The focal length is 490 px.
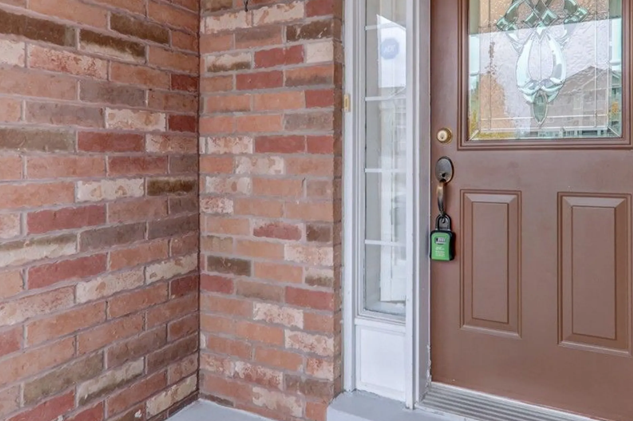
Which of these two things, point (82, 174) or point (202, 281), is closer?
point (82, 174)

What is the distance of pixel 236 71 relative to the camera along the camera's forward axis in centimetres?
220

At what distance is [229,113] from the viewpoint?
88.2 inches

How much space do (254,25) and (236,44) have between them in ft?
0.42

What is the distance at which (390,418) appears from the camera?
1.96m

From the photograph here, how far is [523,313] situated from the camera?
185 cm

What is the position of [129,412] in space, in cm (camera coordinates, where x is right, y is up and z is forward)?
(-73, -79, 218)

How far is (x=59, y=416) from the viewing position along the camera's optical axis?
1.93 meters

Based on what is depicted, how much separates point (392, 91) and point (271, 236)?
0.82 meters

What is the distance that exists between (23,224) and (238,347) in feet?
3.38

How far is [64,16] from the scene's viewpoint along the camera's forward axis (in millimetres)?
1777

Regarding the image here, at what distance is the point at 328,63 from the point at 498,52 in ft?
2.25

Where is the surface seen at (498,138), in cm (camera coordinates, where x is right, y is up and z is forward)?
(72, 29, 183)

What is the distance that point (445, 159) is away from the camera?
1.94 meters

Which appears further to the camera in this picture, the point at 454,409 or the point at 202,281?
the point at 202,281

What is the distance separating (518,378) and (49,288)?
68.5 inches

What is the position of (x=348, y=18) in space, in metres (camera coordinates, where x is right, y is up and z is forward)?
(0.14, 0.82, 1.97)

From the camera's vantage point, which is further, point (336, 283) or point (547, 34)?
point (336, 283)

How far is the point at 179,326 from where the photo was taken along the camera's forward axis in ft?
7.73

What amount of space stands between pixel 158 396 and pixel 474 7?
212 centimetres

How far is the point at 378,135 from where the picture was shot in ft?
6.85
